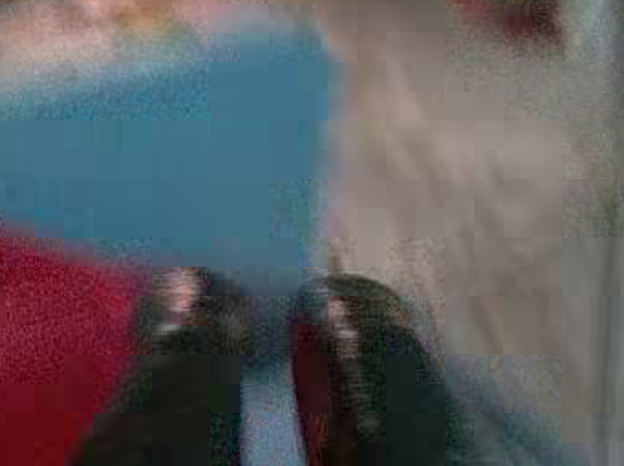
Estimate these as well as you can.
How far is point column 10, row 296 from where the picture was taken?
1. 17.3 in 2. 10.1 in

2

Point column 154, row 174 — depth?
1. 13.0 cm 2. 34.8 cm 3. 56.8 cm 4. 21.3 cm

2

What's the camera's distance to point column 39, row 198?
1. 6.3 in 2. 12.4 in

2

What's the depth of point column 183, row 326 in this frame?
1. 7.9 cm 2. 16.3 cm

1

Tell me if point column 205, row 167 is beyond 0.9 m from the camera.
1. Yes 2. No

2

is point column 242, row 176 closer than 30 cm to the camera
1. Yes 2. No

2

